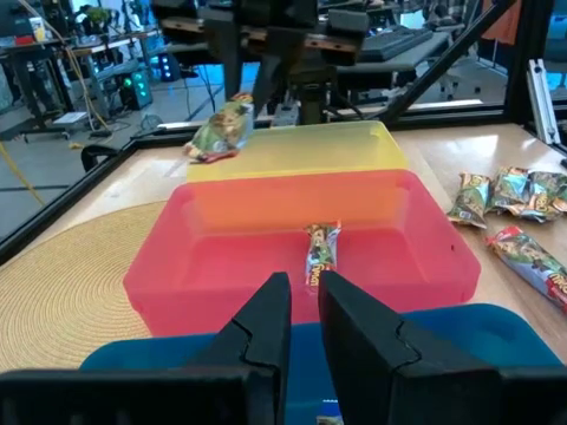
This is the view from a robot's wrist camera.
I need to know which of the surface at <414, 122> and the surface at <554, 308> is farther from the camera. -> the surface at <414, 122>
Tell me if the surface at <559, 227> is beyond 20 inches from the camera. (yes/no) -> no
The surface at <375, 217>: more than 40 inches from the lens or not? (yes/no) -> no
